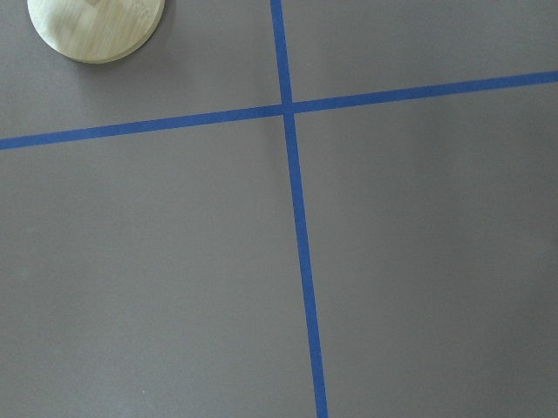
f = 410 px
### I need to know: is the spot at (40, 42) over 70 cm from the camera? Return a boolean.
false

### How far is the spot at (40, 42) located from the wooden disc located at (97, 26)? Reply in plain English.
Approximately 6.2 cm.

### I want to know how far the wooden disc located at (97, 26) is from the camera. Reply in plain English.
Roughly 36.7 cm.

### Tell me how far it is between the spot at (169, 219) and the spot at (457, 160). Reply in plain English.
About 26.6 cm, straight-line.

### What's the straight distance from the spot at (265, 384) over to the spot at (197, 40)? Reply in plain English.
~32.2 cm

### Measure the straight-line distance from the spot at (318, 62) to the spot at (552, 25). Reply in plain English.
About 21.1 cm apart.

